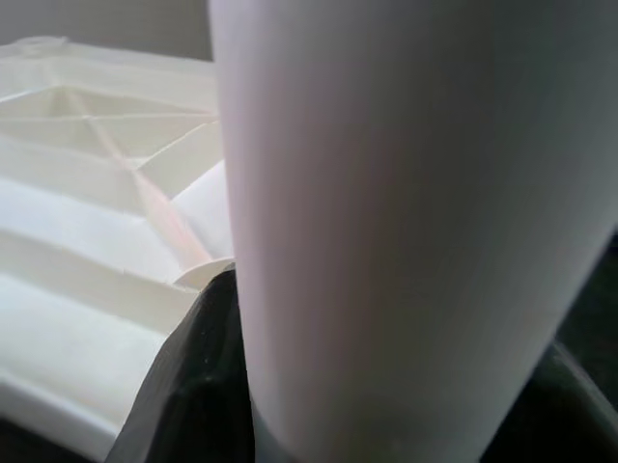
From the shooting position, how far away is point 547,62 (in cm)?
4.2

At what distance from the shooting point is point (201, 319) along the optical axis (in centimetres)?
6.5

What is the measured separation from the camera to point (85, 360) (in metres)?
0.143

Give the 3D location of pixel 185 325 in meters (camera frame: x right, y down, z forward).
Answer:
(-0.021, 0.017, 0.066)

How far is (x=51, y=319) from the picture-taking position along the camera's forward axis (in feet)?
0.523

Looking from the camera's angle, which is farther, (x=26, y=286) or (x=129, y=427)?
(x=26, y=286)

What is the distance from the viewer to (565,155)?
4.5 centimetres

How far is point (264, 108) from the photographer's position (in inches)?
1.87

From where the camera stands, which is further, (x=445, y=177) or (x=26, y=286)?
(x=26, y=286)

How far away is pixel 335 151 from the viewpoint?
4.7cm

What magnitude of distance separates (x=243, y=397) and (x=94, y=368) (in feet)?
0.353

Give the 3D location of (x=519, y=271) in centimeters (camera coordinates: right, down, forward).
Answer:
(2.8, 0.6, 5.1)

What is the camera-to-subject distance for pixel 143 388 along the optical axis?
62mm

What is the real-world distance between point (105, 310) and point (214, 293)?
4.65 inches

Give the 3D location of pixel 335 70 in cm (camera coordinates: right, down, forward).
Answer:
(0.3, -1.7, 4.3)

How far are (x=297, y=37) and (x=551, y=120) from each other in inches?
1.17

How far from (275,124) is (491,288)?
0.035 m

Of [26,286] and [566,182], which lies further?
[26,286]

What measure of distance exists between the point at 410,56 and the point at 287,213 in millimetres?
24

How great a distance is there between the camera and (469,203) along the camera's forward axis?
47mm
